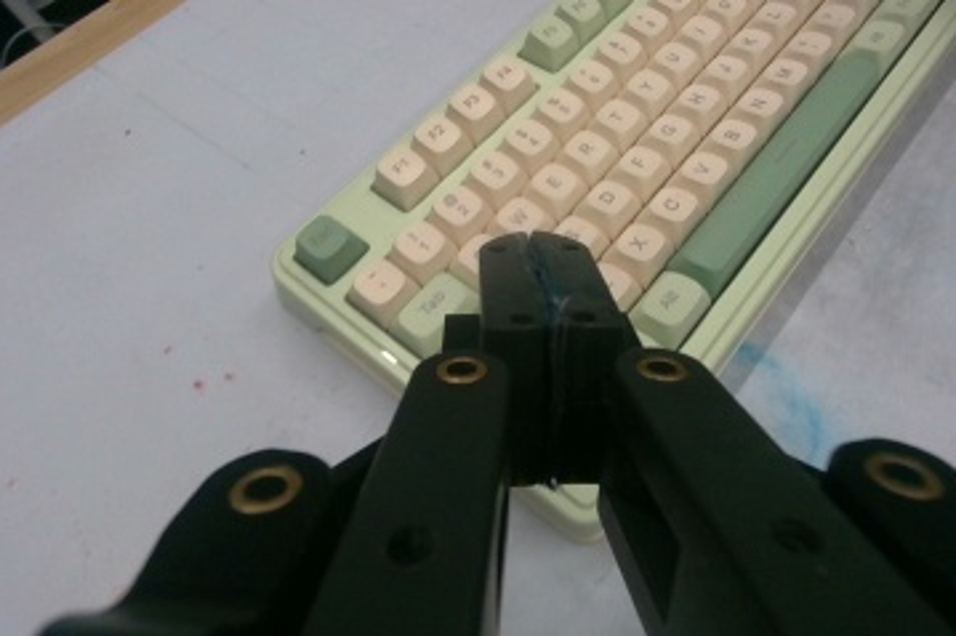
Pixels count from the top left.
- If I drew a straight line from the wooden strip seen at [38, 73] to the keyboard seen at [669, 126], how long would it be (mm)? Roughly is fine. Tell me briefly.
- It's about 403 mm.
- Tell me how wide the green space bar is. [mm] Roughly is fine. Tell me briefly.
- 17 mm
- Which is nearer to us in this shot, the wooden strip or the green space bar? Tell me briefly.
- The green space bar is in front.
